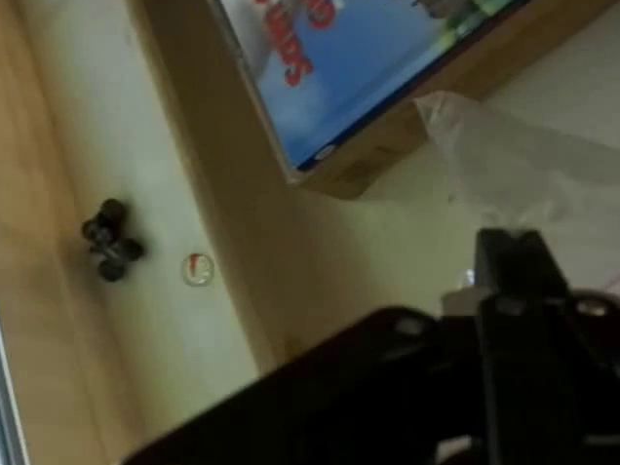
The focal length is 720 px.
Let me know the depth of the flat picture box at 371,43.

The image puts the flat picture box at 371,43 at a depth of 31.7 centimetres.

How far do you reckon the spot at 79,455 is from the flat picture box at 371,43?

From the spot at 79,455 to the flat picture box at 371,43 it is 23.6 centimetres.

If I'm looking through this camera, how far away is the spot at 124,129?

The distance between the camera and the spot at 124,129 comes out to 40.0 centimetres.

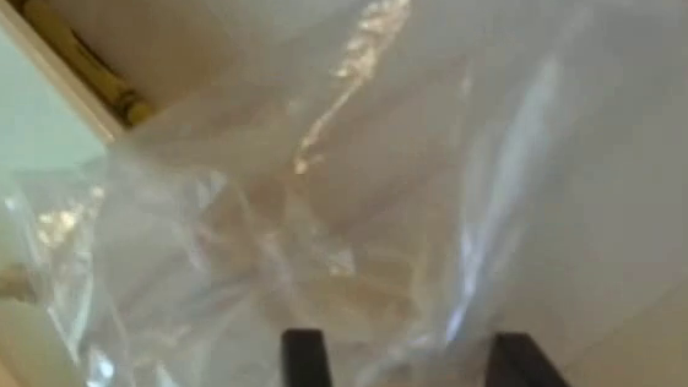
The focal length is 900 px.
Let me know the depth of the spot at 643,201.

The image puts the spot at 643,201 at a depth of 26.1 centimetres.

How far do you reckon the spot at 500,353 is from the spot at 485,21?

From the spot at 500,353 to the spot at 485,21 it is 13.7 centimetres.

If I'm looking through this camera, how far away is the spot at 500,353?

The distance between the camera and the spot at 500,353 comes out to 16.2 centimetres.

